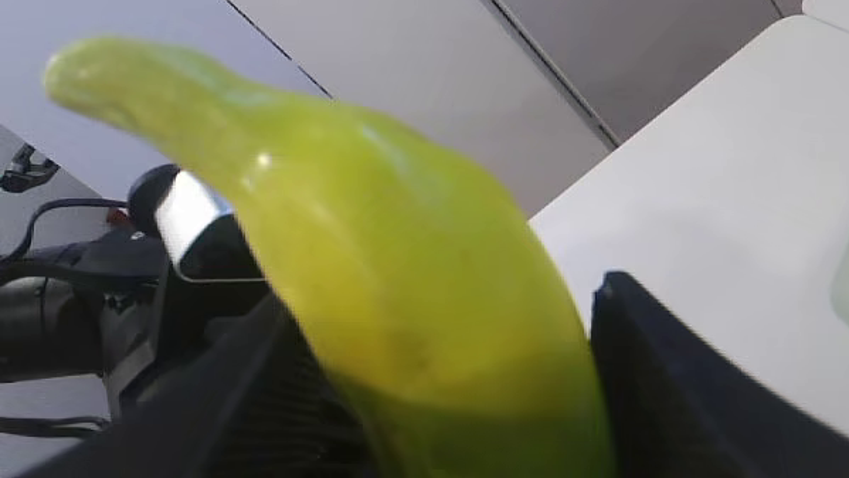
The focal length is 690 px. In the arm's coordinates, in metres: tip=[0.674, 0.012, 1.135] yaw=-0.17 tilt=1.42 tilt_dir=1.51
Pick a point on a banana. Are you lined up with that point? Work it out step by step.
Banana: pixel (413, 290)
Going straight down, the gripper lands at: (450, 293)
Error right in the picture ≈ 0.008 m, after correcting for the viewing angle (in raw pixels, the point is left of the landing spot)
Error up in the picture ≈ -0.020 m
Picture right, in the arm's axes = (cos(yaw), sin(yaw)) = (cos(-0.17), sin(-0.17)) = (0.986, -0.169)
Picture up, in the arm's axes = (-sin(yaw), cos(yaw)) = (0.169, 0.986)
Move = error right × picture right + error up × picture up = 0.008 × (0.986, -0.169) + (-0.020) × (0.169, 0.986) = (0.005, -0.021) m
Goal = tip + move = (0.674, 0.012) + (0.005, -0.021) = (0.679, -0.009) m
Length of the move = √(0.005² + (-0.021)²) = 0.022 m
Lined up (within 0.02 m)? 0.022 ≥ 0.02, so no
